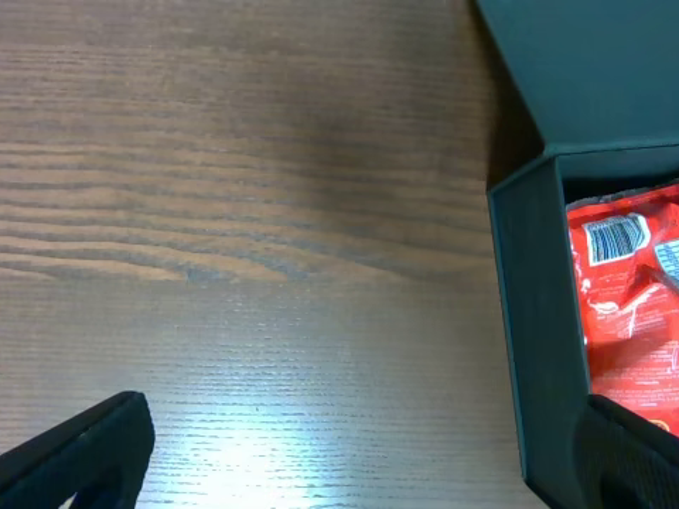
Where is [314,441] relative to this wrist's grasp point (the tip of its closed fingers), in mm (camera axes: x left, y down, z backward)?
(17, 76, -174)

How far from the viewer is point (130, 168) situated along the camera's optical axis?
27.8cm

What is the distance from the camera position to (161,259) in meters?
0.275

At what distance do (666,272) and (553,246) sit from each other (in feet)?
0.214

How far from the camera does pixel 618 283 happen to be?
22.0 centimetres

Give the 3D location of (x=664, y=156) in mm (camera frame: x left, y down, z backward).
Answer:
(-162, -49, -220)

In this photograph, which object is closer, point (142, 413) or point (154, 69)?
point (142, 413)

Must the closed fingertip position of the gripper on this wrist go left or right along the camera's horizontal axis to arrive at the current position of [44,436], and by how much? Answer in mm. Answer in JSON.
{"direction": "left", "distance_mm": 50}

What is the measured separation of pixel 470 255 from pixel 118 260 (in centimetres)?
21.0

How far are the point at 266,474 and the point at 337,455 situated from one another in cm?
4.2

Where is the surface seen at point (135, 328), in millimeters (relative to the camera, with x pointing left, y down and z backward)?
(118, 43, -271)

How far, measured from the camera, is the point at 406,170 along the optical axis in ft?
0.932

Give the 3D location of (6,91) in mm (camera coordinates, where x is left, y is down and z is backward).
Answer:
(197, -97, -279)

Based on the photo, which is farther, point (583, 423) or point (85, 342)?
point (85, 342)

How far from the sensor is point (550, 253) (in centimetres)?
22.1

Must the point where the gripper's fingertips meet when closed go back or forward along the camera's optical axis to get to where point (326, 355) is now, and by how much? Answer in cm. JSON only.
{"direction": "forward", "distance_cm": 17.8}

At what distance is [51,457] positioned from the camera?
0.068 meters

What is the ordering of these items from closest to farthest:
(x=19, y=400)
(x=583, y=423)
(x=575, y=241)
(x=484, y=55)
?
(x=583, y=423), (x=575, y=241), (x=19, y=400), (x=484, y=55)

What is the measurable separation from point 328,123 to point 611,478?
24.5 cm

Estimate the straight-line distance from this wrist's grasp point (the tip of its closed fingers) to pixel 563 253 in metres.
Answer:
0.156

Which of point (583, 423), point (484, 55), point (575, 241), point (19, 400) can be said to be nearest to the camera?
point (583, 423)

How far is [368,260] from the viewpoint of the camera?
0.279m

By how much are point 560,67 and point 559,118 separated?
0.036 metres

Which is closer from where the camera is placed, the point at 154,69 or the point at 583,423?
the point at 583,423

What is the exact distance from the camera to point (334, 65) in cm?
28.8

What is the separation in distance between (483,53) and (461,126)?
52 mm

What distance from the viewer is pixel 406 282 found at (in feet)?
0.914
